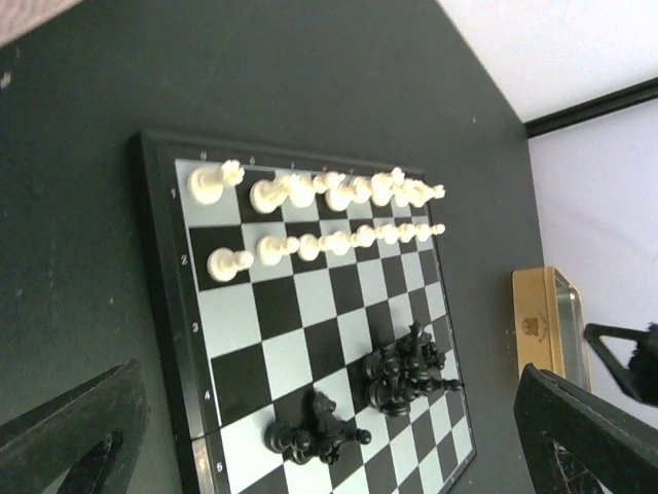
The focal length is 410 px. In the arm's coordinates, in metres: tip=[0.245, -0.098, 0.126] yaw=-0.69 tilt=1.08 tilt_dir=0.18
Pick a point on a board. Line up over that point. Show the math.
Board: pixel (278, 333)
Spot straight below the gripper: (117, 378)
Gap right in the picture ≈ 0.075 m
Gap up in the picture ≈ 0.023 m
Picture right, in the arm's axes = (cos(yaw), sin(yaw)) = (cos(-0.69), sin(-0.69)) = (0.771, -0.637)
Picture up, in the arm's axes = (-sin(yaw), cos(yaw)) = (0.637, 0.771)
Move = gap right * picture right + gap up * picture up = 0.075 * (0.771, -0.637) + 0.023 * (0.637, 0.771) = (0.072, -0.030) m
Goal = tip + move = (0.245, -0.098) + (0.072, -0.030) = (0.317, -0.128) m
Length of the move = sqrt(0.072^2 + (-0.030)^2) = 0.078 m
Already lined up (within 0.02 m)? 0.078 >= 0.02, so no
